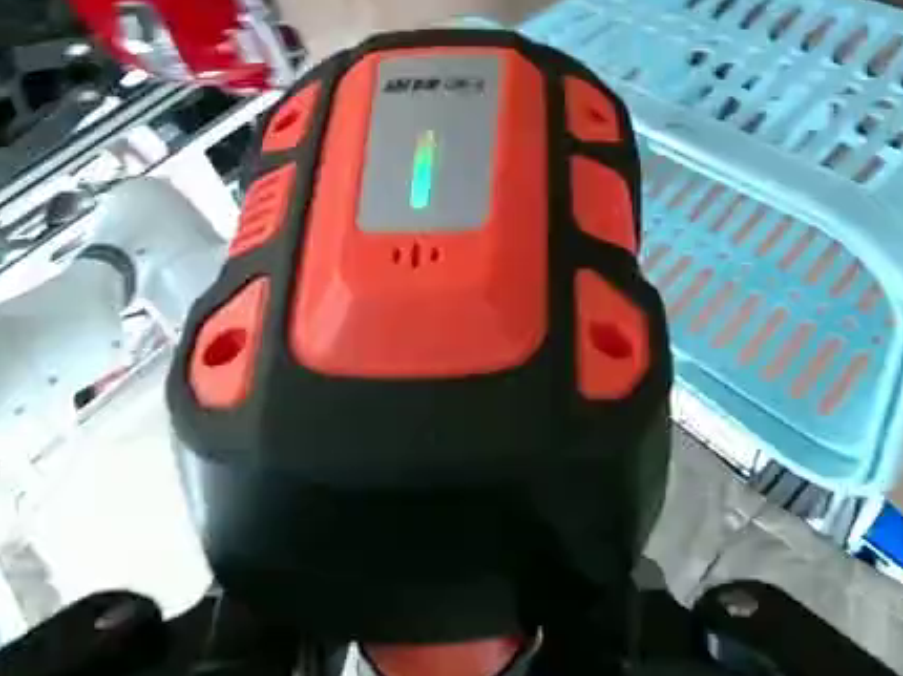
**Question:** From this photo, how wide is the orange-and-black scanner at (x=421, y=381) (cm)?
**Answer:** 6.5 cm

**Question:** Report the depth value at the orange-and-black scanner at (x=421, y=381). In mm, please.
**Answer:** 99 mm

